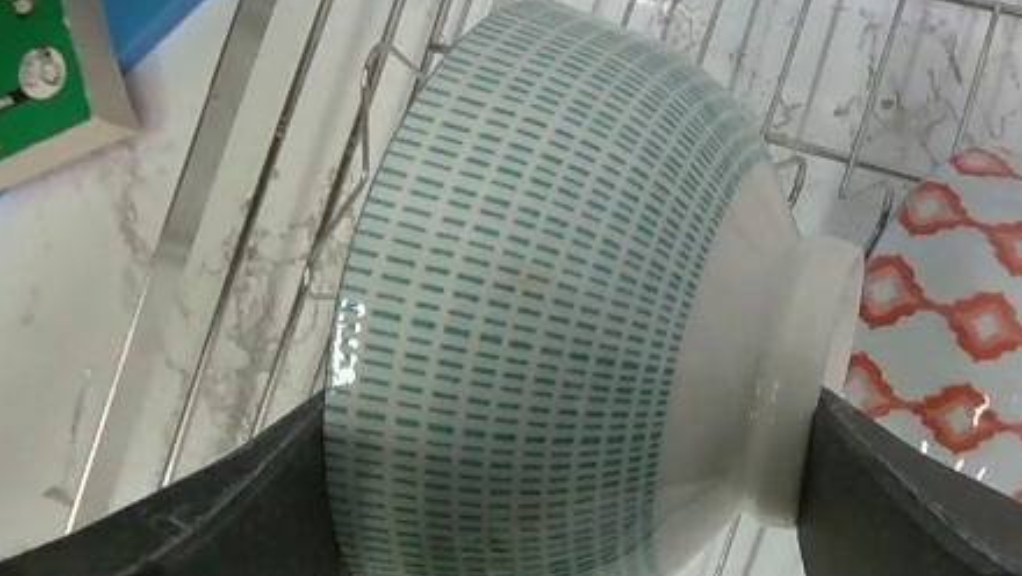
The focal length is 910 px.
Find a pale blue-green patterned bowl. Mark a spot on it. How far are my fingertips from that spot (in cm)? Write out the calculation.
Where the fingertips would meet: pixel (576, 405), depth ≈ 14.9 cm
Pale blue-green patterned bowl: pixel (588, 321), depth ≈ 11.7 cm
Forward = object depth - fingertip depth = 11.7 - 14.9 = -3.2 cm
Right of the fingertips ≈ 0.2 cm
Down from the fingertips ≈ -1.5 cm
Total distance = √(forward² + right² + down²) = √((-3.2)² + 0.2² + (-1.5)²) = 3.5 cm
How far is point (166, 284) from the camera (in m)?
0.268
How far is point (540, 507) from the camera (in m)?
0.120
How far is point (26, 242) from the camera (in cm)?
40.7
